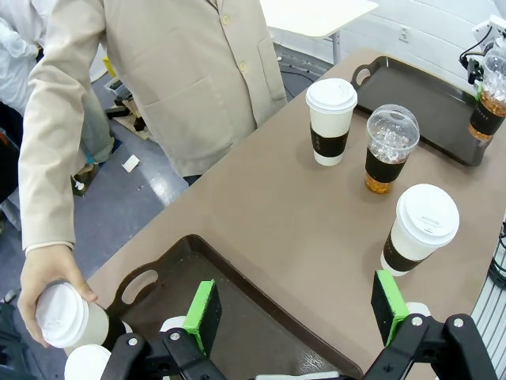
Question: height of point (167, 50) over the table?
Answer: approx. 25.1 cm

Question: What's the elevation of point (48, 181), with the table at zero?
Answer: approx. 24.8 cm

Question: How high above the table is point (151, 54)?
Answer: approx. 25.5 cm

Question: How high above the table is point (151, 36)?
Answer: approx. 28.8 cm

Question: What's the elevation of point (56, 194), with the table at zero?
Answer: approx. 23.1 cm

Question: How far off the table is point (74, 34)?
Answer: approx. 36.1 cm

